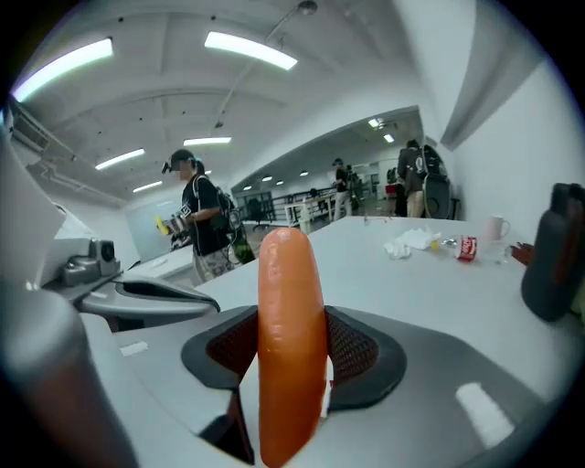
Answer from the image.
Quick sanity check: the sausage more than 0.12 meters out from the camera? Format: JSON
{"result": false}
